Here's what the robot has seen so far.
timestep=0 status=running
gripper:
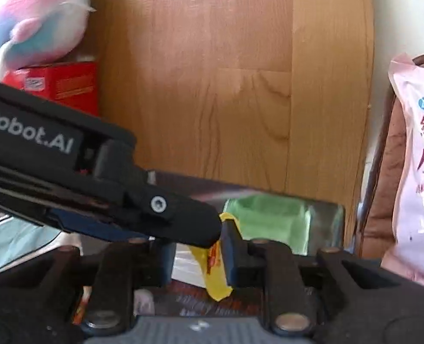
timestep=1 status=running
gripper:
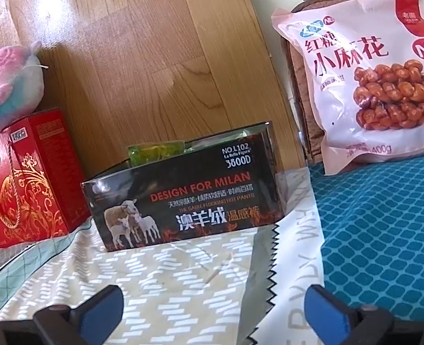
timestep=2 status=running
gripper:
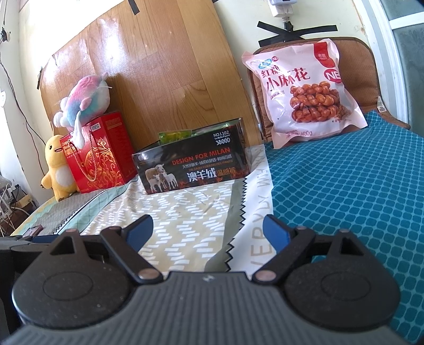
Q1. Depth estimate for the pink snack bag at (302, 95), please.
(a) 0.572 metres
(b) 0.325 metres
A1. (b)

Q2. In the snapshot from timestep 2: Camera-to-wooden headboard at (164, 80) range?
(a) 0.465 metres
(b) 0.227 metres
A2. (a)

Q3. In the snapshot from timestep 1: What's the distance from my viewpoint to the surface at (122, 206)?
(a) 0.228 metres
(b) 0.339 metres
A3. (b)

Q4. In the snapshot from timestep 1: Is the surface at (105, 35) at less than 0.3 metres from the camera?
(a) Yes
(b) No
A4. (b)

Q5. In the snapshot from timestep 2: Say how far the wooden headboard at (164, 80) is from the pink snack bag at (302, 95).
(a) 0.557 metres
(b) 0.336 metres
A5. (b)

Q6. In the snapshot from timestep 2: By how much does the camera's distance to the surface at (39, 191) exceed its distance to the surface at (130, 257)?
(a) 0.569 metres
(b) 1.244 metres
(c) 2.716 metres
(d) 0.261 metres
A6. (a)

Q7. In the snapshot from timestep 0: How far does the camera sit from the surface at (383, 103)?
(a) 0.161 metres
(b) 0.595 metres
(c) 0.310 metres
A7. (c)

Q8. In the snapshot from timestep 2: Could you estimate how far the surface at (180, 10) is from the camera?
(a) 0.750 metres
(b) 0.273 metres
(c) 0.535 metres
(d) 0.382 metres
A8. (d)

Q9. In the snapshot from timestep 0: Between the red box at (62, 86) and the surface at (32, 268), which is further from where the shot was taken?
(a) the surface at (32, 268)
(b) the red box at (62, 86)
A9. (b)

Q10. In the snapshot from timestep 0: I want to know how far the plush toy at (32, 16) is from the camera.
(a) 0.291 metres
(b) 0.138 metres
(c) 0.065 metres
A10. (a)

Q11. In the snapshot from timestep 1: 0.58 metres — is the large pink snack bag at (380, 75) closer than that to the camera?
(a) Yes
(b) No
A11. (a)

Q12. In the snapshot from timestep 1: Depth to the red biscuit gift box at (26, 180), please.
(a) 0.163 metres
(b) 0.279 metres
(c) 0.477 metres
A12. (c)

